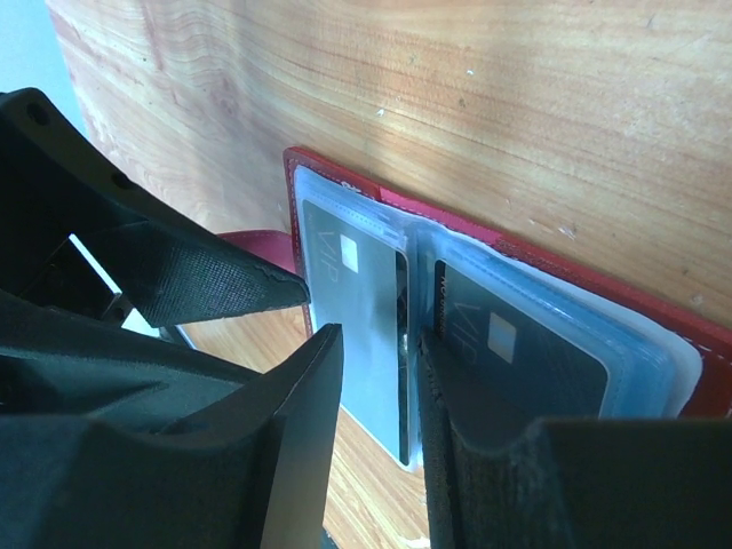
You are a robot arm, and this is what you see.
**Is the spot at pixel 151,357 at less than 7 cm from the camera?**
No.

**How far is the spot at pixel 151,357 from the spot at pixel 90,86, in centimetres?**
The real-world distance between the spot at pixel 151,357 and the spot at pixel 90,86 is approximately 41.1 cm.

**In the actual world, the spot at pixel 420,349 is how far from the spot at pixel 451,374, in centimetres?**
The spot at pixel 451,374 lies at a distance from the spot at pixel 420,349 of about 2.5 cm.

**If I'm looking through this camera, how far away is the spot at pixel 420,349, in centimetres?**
Seen from the camera, the spot at pixel 420,349 lies at a depth of 12.5 cm.

